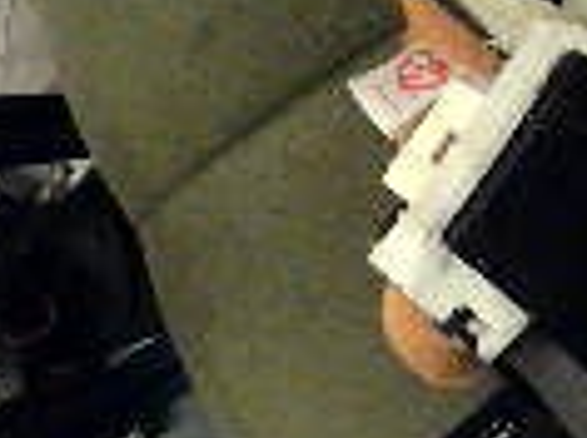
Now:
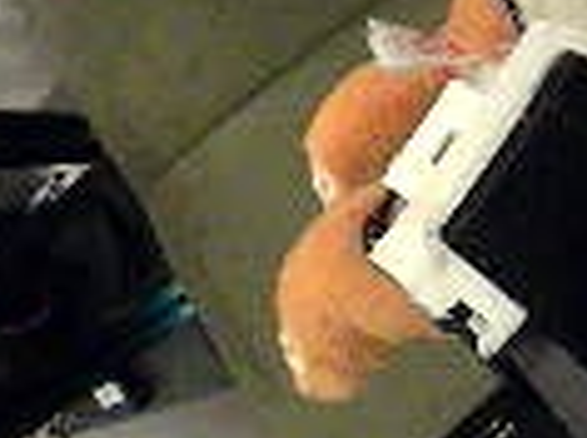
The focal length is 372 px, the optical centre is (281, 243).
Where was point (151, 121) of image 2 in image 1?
[140, 124]
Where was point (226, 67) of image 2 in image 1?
[256, 37]
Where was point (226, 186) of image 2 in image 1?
[246, 248]
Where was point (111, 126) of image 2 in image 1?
[92, 125]
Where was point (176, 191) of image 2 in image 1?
[173, 237]
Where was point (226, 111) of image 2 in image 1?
[252, 119]
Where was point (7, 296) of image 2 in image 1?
[10, 297]
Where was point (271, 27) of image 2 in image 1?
out of view
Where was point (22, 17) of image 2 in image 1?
out of view
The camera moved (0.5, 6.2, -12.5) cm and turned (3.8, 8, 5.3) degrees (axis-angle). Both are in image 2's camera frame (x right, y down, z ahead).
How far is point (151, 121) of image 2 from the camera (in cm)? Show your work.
Same point in image 1: (140, 124)
Lens distortion: too large to triangulate
Estimated depth ~ 30.8 cm
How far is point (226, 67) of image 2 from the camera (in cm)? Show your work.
Same point in image 1: (256, 37)
Lens distortion: too large to triangulate
Estimated depth ~ 26.9 cm
